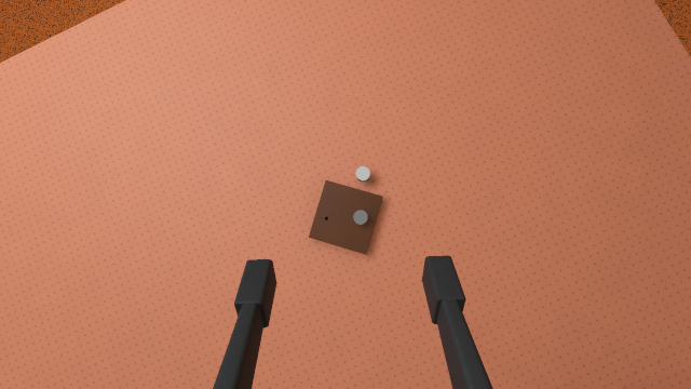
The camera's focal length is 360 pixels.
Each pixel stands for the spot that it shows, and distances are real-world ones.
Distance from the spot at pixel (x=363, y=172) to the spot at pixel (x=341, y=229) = 73 mm
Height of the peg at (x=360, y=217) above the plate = 8 mm
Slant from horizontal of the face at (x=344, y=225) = 0 deg
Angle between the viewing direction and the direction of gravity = 7 deg
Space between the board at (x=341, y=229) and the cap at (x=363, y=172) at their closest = 11 mm
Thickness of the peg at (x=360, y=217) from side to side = 17 mm
